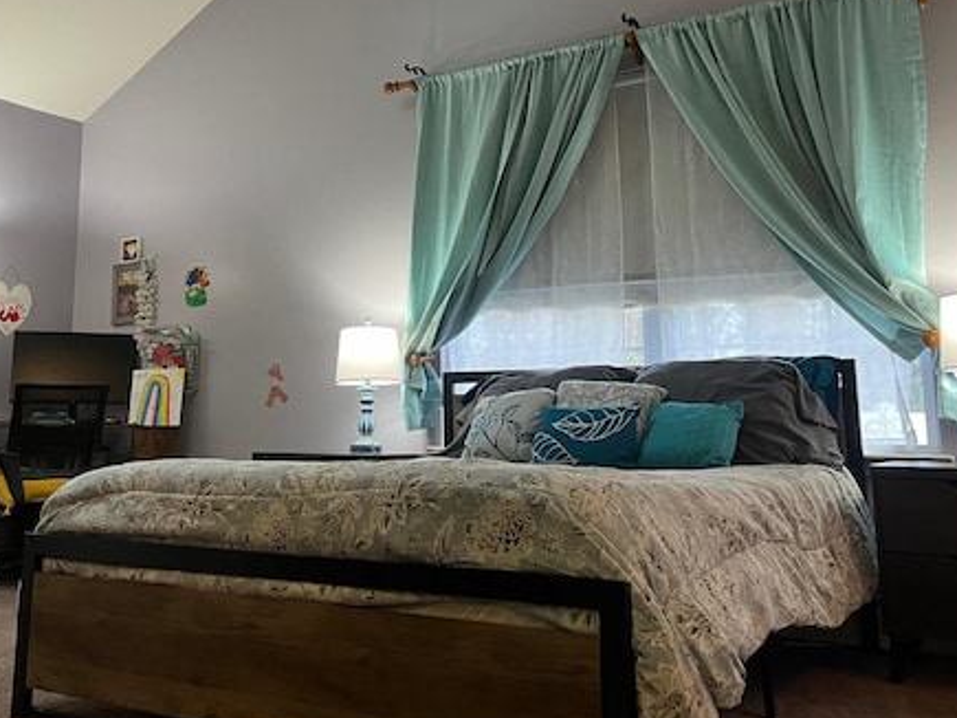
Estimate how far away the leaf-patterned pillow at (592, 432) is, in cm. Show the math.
Edges: (532, 437), (639, 438)
True span ≈ 33.0 cm
Span in pixels = sqrt((639 - 532)^2 + (438 - 437)^2) = 107 px
Focal length ≈ 980 px
Distance from the camera = focal length * true span / span in pixels = 980 * 33.0 / 107 = 302.2 cm
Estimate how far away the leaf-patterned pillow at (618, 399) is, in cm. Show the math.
Edges: (560, 383), (650, 417)
True span ≈ 31.9 cm
Span in pixels = sqrt((650 - 560)^2 + (417 - 383)^2) = 96 px
Distance from the camera = focal length * true span / span in pixels = 980 * 31.9 / 96 = 325.6 cm
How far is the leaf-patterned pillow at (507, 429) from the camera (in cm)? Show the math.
Edges: (461, 456), (555, 393)
True span ≈ 38.5 cm
Span in pixels = sqrt((555 - 461)^2 + (456 - 393)^2) = 113 px
Distance from the camera = focal length * true span / span in pixels = 980 * 38.5 / 113 = 333.9 cm
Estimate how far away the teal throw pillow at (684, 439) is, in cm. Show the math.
Edges: (644, 434), (738, 436)
True span ≈ 28.4 cm
Span in pixels = sqrt((738 - 644)^2 + (436 - 434)^2) = 94 px
Distance from the camera = focal length * true span / span in pixels = 980 * 28.4 / 94 = 296.1 cm
